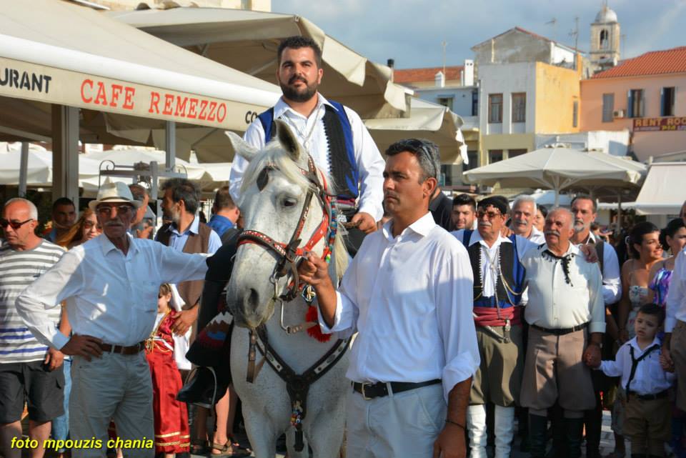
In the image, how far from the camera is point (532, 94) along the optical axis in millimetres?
54719

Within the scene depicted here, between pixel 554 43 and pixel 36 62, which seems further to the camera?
pixel 554 43

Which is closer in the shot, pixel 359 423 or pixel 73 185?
pixel 359 423

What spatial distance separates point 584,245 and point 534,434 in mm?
1846

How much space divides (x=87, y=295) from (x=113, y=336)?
0.30 meters

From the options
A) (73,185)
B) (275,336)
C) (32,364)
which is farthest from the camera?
(73,185)

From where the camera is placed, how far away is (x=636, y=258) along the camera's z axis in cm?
822

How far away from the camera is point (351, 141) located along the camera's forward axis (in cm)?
462

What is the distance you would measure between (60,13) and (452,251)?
4957mm

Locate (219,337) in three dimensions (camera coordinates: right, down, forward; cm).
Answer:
(-67, 59, 434)

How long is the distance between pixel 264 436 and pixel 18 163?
1316 cm

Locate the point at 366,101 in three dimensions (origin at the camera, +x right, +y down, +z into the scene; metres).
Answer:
(0.29, -1.56, 9.84)

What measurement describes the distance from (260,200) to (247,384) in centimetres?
105

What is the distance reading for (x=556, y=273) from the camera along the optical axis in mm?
7270

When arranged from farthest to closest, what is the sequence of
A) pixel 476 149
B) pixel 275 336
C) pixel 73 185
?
pixel 476 149 > pixel 73 185 > pixel 275 336

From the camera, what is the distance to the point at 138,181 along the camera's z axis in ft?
29.2

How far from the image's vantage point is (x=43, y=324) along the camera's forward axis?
4.82m

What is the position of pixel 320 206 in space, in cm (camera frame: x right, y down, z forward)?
(-11, -10, 379)

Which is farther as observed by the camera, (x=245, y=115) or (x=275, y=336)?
(x=245, y=115)

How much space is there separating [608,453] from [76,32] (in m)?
6.30

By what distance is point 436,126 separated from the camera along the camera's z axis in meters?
10.3

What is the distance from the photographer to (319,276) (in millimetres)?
3377

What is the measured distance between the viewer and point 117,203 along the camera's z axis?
16.8 feet
